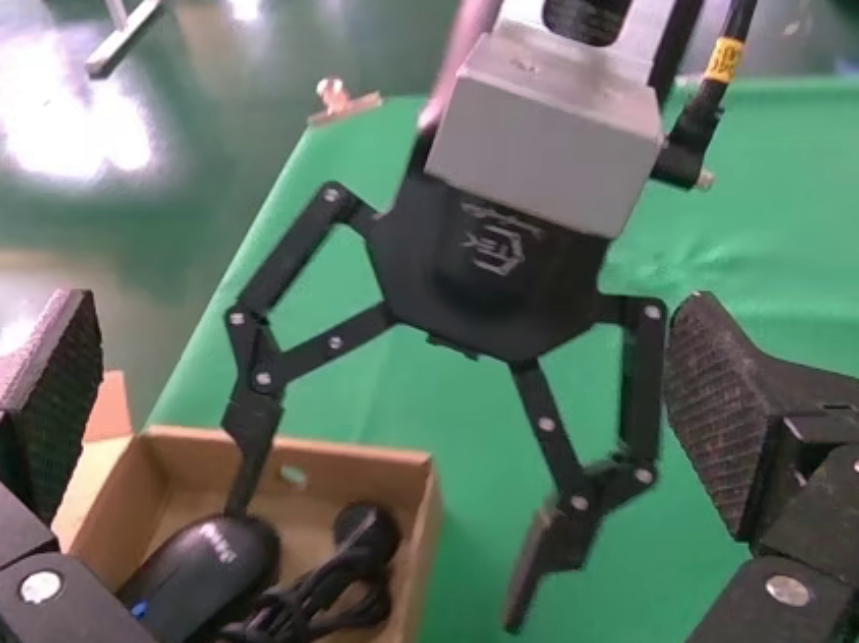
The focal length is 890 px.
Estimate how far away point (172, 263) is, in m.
1.990
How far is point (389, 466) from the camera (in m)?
0.482
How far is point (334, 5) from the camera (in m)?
2.842
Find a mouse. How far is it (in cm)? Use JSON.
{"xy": [210, 568], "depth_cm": 47.5}
